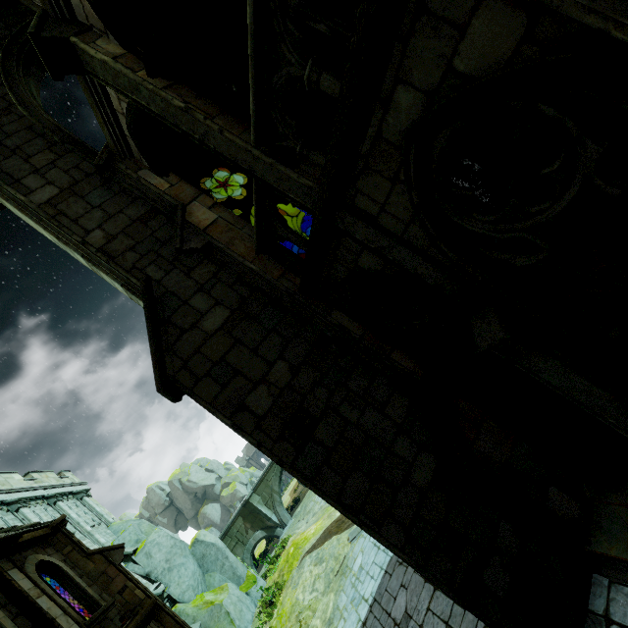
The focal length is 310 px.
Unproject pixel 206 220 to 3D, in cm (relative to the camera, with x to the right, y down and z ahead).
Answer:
(-233, -203, 681)

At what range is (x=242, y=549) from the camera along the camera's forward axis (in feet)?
94.4

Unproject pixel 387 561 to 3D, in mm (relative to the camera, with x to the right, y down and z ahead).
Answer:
(2525, 8556, 10844)

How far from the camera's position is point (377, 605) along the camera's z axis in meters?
9.83

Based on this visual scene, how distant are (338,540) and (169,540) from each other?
11.3m

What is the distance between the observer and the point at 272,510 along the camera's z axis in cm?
3042

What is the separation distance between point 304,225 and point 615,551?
42141 mm

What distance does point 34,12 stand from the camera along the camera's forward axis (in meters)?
9.33

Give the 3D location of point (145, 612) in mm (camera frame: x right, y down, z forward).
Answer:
(-4269, 7579, 7965)

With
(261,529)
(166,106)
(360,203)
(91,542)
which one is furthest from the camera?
(261,529)

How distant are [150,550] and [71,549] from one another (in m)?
12.7

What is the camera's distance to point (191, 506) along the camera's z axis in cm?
5712

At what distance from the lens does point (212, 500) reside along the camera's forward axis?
57.7 meters

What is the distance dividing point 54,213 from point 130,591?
992 centimetres

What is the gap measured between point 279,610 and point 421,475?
15.9m

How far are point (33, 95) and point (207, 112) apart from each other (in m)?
7.13

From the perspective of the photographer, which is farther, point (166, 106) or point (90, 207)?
point (90, 207)

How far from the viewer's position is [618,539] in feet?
15.8

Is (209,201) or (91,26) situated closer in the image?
(91,26)

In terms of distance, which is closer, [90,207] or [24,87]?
[90,207]

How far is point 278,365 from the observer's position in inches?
230

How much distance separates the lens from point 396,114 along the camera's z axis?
9.77 feet

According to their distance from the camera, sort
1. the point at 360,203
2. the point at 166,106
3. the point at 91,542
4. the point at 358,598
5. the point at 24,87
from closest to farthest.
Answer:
1. the point at 360,203
2. the point at 166,106
3. the point at 24,87
4. the point at 358,598
5. the point at 91,542
